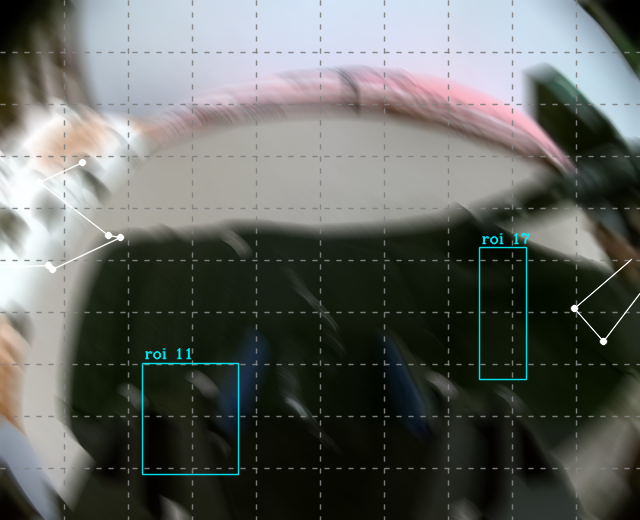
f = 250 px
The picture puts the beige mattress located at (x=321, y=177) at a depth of 25.0cm.
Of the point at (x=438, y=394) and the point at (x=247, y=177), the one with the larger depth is the point at (x=247, y=177).
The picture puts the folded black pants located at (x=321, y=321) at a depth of 13.1cm.
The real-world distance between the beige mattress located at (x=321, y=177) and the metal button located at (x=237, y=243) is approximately 14.2cm.
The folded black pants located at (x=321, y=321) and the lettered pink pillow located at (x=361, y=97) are 38.0cm apart.
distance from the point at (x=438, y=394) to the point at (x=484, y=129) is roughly 48.3cm
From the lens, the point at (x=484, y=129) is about 33.0cm away.
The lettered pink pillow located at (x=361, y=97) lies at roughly 33.2cm from the camera.
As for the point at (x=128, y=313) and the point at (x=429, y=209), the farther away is the point at (x=429, y=209).
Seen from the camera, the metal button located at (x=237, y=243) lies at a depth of 14.7cm.
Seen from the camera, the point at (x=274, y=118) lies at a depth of 35.2cm.
